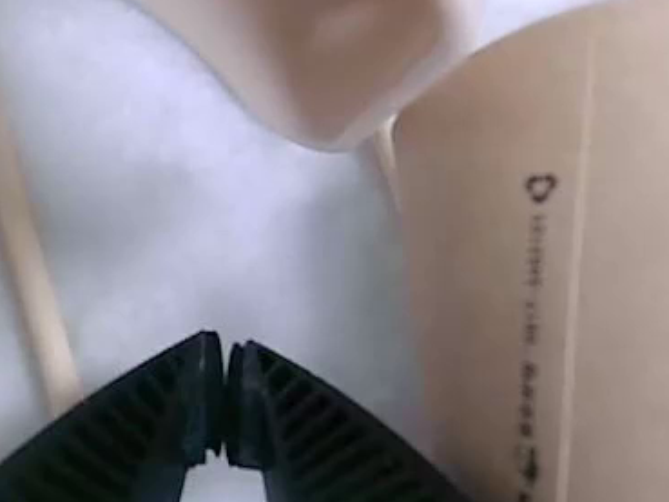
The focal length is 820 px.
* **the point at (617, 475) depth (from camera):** 93mm
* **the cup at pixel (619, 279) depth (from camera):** 96mm
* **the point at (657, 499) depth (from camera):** 90mm
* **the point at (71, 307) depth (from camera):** 135mm
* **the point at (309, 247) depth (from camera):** 144mm
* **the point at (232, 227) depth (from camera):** 144mm
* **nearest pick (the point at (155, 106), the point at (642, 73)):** the point at (642, 73)
